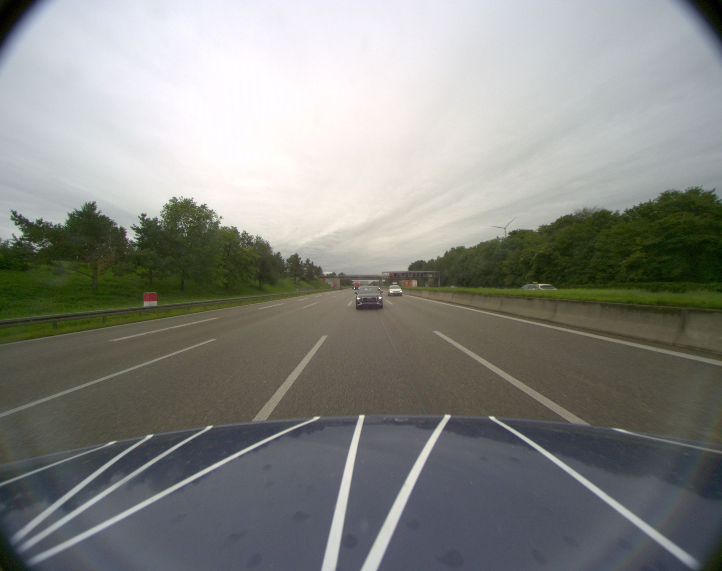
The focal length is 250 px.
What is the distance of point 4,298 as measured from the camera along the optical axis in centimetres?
1721

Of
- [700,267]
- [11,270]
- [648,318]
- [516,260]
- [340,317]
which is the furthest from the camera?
[516,260]

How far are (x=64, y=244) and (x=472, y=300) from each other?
3152cm

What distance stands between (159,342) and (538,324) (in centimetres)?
1350

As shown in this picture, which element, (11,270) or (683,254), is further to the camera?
(683,254)

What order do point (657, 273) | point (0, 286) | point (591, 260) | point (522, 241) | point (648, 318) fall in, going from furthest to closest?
point (522, 241) → point (591, 260) → point (657, 273) → point (0, 286) → point (648, 318)

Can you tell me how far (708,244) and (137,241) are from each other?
69.6 m

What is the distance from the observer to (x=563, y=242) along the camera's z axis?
157ft

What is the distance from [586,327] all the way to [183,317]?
20.3m

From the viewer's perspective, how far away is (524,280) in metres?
59.3

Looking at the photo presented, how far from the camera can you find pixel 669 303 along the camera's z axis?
271 inches

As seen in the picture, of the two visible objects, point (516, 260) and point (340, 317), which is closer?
point (340, 317)

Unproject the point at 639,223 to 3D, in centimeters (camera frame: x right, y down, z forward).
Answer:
(3875, -903, 3542)

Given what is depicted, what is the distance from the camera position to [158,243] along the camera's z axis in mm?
33559

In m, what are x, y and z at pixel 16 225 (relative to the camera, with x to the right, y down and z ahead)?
(-26.56, -4.84, 19.47)

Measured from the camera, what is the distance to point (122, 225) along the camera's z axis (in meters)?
49.3

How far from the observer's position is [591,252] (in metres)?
42.4

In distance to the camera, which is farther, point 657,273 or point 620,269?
point 620,269

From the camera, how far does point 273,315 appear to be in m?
15.9

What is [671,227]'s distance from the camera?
105 ft

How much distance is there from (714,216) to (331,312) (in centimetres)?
4957

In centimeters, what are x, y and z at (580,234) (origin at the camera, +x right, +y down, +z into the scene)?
(3837, -942, 4461)

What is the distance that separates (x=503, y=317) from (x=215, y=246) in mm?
35604
